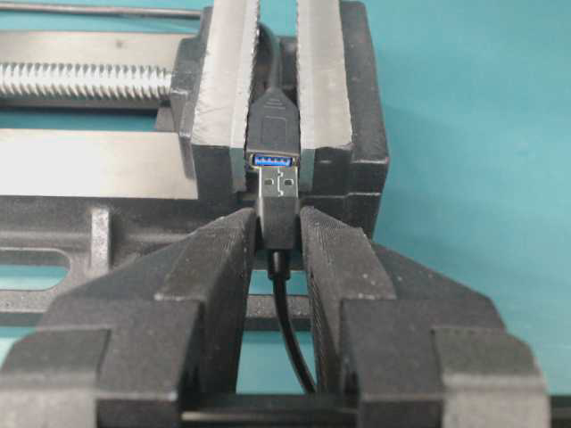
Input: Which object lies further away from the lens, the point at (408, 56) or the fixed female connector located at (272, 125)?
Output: The point at (408, 56)
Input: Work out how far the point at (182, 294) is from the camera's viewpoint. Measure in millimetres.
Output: 91 millimetres
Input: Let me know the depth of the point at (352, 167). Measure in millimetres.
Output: 195 millimetres
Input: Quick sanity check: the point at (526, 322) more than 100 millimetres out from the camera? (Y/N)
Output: Y
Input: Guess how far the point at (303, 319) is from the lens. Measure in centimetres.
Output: 20.1 centimetres
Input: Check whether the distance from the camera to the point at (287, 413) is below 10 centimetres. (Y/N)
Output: Y
